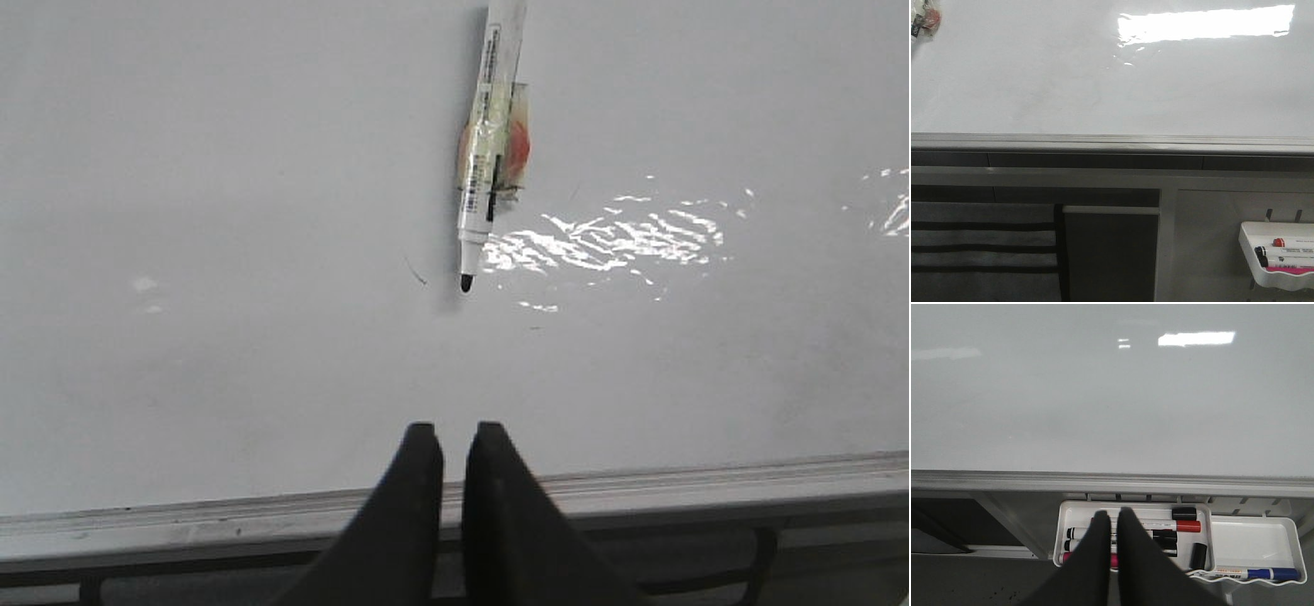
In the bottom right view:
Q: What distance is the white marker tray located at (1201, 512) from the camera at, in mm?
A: 408 mm.
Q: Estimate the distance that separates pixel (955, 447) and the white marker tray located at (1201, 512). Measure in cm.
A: 30.0 cm.
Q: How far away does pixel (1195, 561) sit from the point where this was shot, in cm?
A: 38.0 cm.
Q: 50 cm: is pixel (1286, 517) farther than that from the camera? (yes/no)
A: No.
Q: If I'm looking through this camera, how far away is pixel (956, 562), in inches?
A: 41.3 in.
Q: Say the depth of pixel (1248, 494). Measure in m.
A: 0.268 m.
